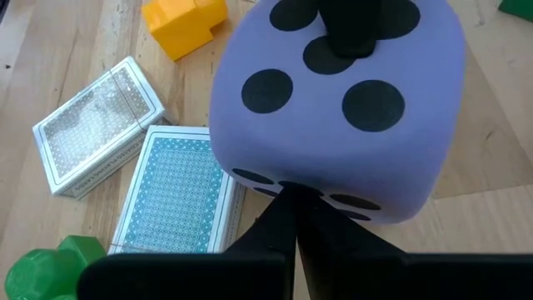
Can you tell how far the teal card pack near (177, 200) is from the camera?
around 5.8 inches
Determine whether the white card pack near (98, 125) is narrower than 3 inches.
no
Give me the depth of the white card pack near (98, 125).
around 7.2 inches
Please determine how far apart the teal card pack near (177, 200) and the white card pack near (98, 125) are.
around 3.4 inches
